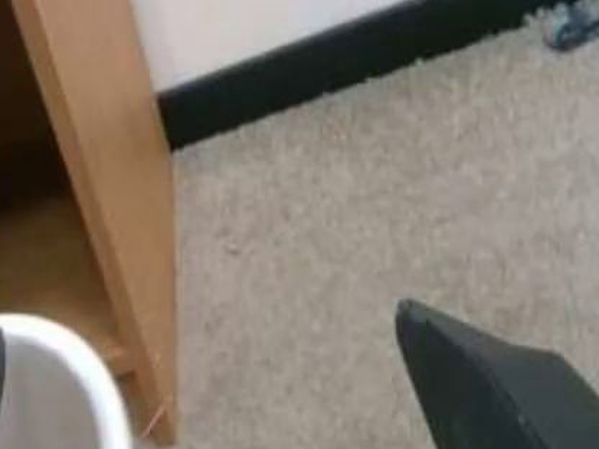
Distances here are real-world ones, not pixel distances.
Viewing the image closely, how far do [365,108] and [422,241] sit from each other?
0.566 feet

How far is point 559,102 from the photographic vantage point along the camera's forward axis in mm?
688

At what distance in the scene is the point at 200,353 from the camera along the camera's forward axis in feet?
1.817

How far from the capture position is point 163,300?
551 millimetres

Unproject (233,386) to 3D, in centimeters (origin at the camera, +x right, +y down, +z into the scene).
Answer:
(-5.0, 9.1, 52.6)

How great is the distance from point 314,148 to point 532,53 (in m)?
0.220

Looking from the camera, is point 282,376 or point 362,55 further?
point 362,55

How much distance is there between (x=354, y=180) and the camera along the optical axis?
2.173 feet

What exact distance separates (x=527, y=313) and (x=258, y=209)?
241mm

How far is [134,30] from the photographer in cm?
69.5

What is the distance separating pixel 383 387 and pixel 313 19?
1.265 ft

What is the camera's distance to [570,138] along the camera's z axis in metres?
0.653

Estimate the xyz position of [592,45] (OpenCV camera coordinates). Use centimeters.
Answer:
(26.6, -12.3, 73.4)

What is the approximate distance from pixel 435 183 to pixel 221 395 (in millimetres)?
241

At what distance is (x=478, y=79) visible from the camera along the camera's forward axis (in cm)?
73.4

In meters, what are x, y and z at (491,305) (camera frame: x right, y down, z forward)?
(0.134, 0.045, 0.543)

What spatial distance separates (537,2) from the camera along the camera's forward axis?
0.771m

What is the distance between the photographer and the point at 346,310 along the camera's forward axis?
55.8 cm

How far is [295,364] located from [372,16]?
0.345 m

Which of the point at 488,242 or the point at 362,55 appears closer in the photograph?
the point at 488,242
